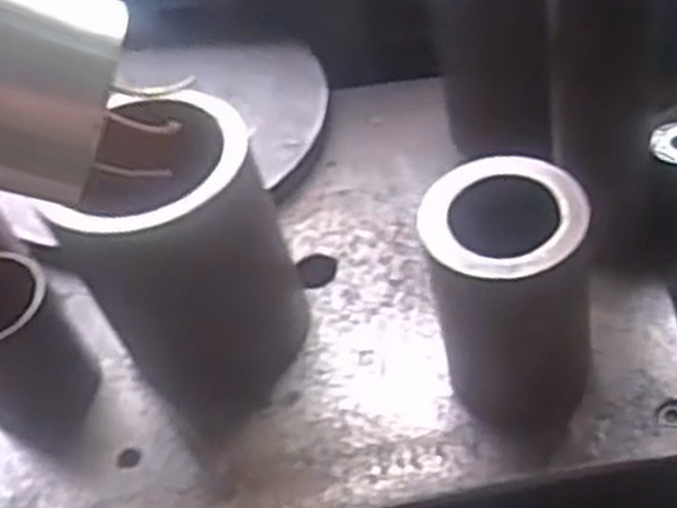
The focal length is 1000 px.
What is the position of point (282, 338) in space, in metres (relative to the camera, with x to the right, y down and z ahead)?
(-0.031, 0.055, 0.653)

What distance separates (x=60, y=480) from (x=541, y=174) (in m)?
0.33

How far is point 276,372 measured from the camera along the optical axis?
646mm

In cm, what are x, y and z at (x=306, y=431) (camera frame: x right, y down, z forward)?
(-1.6, 10.8, 61.7)

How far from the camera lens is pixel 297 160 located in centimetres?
76.4

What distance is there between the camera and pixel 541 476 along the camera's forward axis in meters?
0.57

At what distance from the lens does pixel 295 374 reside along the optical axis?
0.65 m

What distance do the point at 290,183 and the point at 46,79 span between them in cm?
32.6

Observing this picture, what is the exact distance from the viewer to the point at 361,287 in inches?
27.04

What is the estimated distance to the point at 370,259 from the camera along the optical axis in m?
0.70

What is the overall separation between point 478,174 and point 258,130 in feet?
0.89

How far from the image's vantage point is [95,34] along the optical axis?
17.54 inches

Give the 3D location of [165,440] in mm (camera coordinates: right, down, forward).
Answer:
(-98, 114, 635)

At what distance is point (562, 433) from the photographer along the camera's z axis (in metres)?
0.57

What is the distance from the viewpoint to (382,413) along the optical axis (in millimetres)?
614
